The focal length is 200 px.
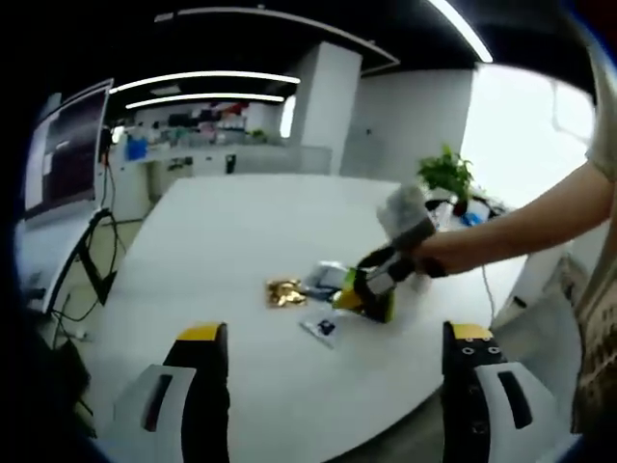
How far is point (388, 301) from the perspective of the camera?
13.12 inches

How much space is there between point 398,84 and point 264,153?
2.594 metres

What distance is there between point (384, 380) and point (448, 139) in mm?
2708

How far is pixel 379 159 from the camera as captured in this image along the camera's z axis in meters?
2.992

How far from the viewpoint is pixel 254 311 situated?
0.903 feet

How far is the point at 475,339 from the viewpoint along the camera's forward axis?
73 millimetres

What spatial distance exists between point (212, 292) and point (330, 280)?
0.208 m

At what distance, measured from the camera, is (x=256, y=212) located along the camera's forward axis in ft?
1.932

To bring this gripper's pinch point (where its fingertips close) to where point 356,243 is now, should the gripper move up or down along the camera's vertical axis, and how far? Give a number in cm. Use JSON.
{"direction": "up", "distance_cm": 3.5}

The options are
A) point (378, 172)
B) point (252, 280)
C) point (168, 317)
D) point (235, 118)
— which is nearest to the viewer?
point (168, 317)

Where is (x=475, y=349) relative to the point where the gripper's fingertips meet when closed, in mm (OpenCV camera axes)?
(70, 1, -59)

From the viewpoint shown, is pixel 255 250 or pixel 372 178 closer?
pixel 255 250

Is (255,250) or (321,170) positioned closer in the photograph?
(255,250)

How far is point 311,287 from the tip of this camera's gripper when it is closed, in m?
0.220

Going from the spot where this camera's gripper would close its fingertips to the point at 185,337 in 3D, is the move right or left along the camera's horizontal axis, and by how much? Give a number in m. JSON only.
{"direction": "left", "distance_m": 0.072}

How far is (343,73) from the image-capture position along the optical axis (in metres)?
2.202

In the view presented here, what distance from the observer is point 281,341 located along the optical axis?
0.238 metres

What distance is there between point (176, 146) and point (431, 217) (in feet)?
16.980

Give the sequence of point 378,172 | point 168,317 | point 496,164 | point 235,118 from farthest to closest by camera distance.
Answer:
1. point 235,118
2. point 378,172
3. point 496,164
4. point 168,317

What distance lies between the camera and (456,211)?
101.0 cm

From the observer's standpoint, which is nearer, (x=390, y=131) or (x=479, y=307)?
(x=479, y=307)

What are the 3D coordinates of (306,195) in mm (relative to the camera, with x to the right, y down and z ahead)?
(-92, -173, 828)

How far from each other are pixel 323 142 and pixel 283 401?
2965 millimetres

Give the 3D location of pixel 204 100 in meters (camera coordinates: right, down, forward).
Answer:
(-2.966, -3.275, 3.416)

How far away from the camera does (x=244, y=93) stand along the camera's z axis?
388.8 centimetres

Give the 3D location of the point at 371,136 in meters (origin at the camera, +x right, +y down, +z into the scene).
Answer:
(0.704, -1.643, 3.003)

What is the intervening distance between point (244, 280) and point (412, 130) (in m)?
2.923
